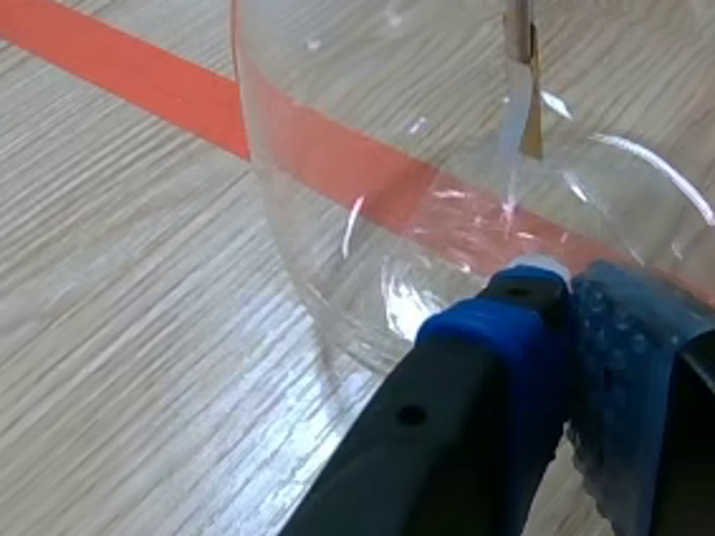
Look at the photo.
Of the two, point (630,448) and point (332,423), the farther is point (332,423).
Of the two, point (264,388) and point (559,469), the farther is point (264,388).
Relative to the camera, point (66,489) sits at a depth of 178 mm.
The camera sees point (375,385) at a depth of 181 mm.
From the viewpoint of this photo, point (241,335) is 196 mm away.
